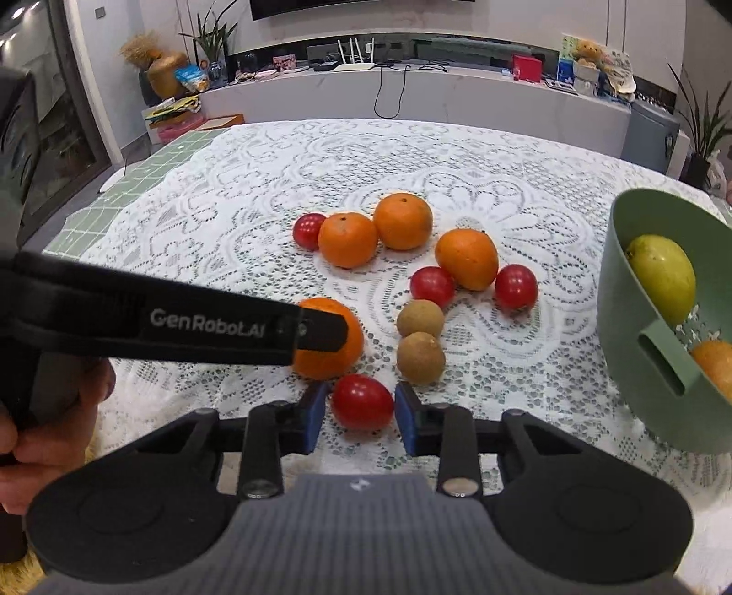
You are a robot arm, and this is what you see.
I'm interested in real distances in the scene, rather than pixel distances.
| distance from pixel (362, 444) to pixel (211, 352) | 11.6 cm |
| depth of pixel (131, 112) | 192.5 cm |
| pixel (586, 427) camera distance | 15.9 cm |
| pixel (583, 246) depth from viewpoint | 26.0 cm |
